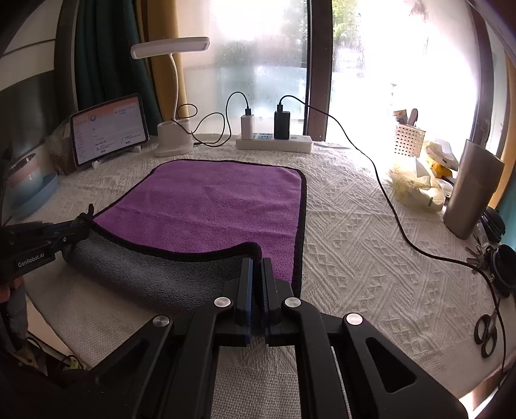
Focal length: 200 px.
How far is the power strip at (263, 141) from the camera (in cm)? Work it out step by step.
Actual span ≈ 18.9 cm
Edge pixels: (235, 140), (313, 144)
Span in pixels = √((313 - 235)² + (144 - 140)²) = 78 px
Depth = focal length · actual span / span in pixels = 200 · 18.9 / 78 = 48.5 cm
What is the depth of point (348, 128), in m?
0.581
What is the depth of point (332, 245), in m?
0.216
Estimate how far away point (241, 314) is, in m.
0.072
